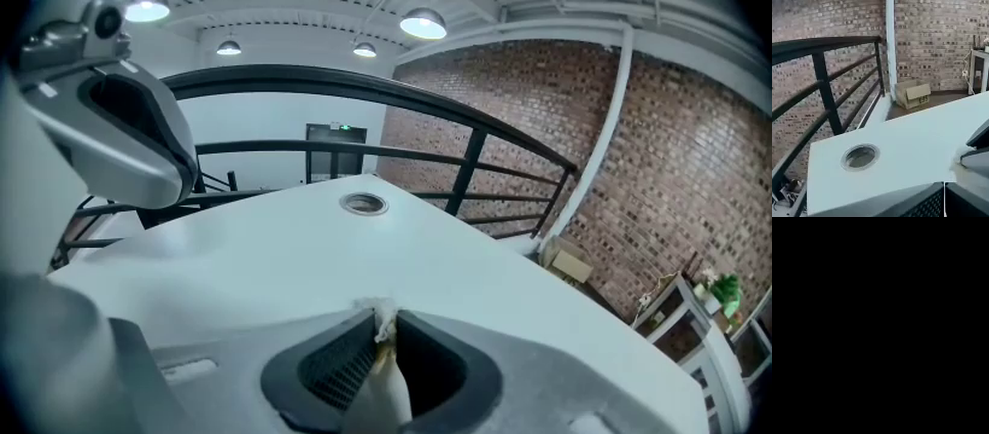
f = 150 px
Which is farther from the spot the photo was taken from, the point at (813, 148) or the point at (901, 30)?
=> The point at (901, 30)
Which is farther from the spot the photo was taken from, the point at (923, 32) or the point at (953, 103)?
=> The point at (923, 32)
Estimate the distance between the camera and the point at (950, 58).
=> 6.9 ft
